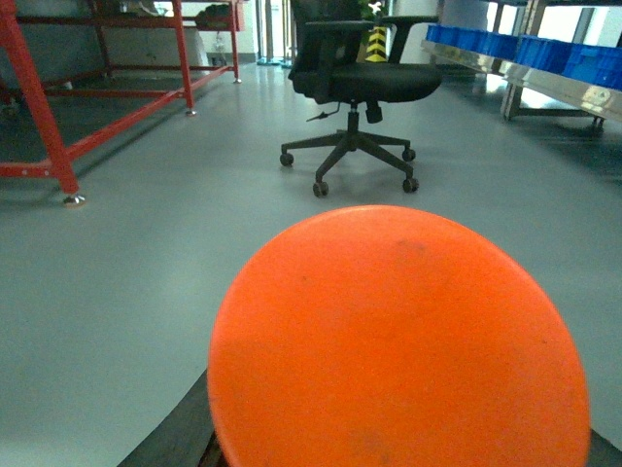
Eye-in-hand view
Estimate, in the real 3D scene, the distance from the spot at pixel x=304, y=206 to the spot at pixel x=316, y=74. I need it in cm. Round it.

48 centimeters

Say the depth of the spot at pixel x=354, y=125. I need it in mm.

1677 millimeters

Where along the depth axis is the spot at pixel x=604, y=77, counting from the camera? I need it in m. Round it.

1.60 meters

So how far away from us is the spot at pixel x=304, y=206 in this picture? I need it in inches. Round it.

57 inches

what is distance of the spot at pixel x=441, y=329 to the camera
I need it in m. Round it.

0.07 meters

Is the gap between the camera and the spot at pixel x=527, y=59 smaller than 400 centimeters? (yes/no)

Yes

